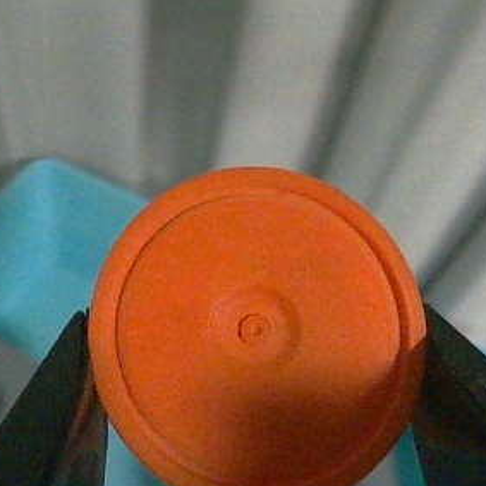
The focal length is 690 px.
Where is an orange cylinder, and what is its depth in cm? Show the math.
Location: (256, 299)
Endpoints: (90, 340), (421, 340)
Apparent size = 421 - 90 = 331 px
Physical size ≈ 4.3 cm
Depth = focal length × physical size / apparent size = 690 × 4.3 / 331 = 9.0 cm
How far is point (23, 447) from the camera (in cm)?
7.1
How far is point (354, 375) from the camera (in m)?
0.09
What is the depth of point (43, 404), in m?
0.08
